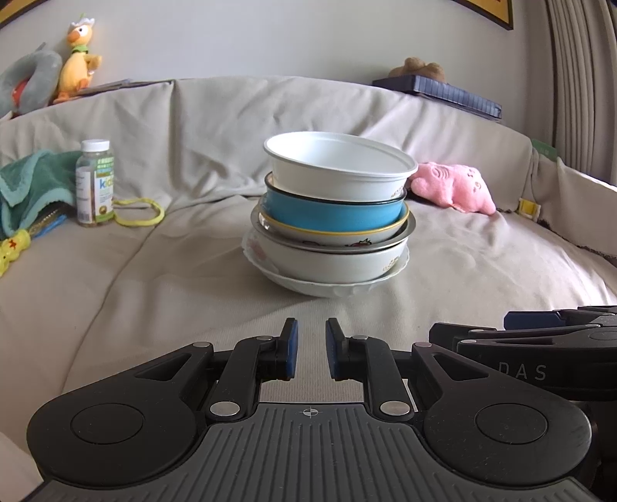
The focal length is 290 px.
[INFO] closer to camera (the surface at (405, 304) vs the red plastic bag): Not visible.
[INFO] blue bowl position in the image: (332, 212)
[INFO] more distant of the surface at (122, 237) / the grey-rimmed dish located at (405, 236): The surface at (122, 237).
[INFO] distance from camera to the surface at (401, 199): 247 millimetres.
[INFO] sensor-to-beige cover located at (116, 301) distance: 273 millimetres.
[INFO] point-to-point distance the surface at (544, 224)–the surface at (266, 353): 937 millimetres.
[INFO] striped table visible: No.
